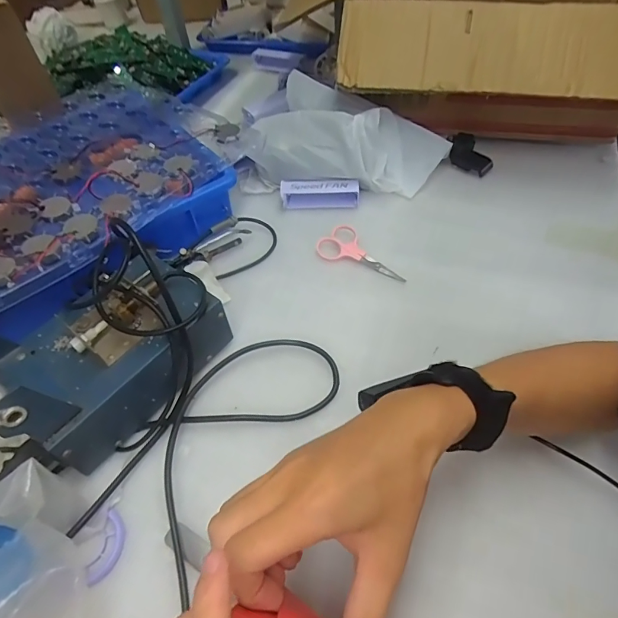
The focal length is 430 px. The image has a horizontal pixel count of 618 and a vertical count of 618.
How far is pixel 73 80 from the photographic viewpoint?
2.379ft

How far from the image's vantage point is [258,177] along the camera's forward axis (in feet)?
1.96

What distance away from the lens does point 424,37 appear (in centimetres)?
53.7

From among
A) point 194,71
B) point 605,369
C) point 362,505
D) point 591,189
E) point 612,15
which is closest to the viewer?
point 362,505

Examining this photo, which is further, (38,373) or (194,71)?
(194,71)

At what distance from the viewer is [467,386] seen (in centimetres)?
27.9

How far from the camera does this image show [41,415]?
0.998 feet

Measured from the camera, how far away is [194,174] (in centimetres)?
48.1

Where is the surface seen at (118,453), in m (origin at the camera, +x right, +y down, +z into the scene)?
(-0.168, 0.127, 0.381)

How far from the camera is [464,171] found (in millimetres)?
600

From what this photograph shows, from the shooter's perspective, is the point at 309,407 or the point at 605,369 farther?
the point at 309,407

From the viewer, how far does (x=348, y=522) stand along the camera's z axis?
0.699 ft

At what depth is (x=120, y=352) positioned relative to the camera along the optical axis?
1.203 feet

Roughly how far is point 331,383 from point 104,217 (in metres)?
0.28

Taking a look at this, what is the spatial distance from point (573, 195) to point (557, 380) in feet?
1.23

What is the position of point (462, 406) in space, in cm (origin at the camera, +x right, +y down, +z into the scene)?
(9.4, 6.0, 26.7)

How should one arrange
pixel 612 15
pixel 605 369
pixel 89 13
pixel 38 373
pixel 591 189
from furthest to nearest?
pixel 89 13 → pixel 591 189 → pixel 612 15 → pixel 38 373 → pixel 605 369

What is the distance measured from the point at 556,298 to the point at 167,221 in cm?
42.5

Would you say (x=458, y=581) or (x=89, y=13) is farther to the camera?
(x=89, y=13)

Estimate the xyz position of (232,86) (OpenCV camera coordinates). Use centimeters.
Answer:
(-14.2, -41.4, 80.4)

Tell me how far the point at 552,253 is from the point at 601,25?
11.19 inches

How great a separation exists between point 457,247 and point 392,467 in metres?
0.35

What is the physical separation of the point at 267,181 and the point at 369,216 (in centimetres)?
15.1
